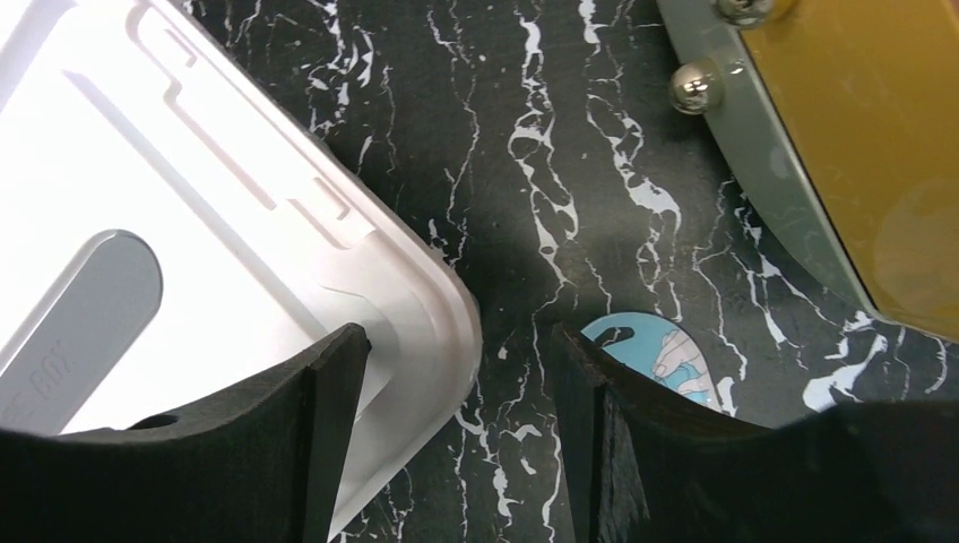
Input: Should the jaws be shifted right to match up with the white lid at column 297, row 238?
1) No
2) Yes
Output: 1)
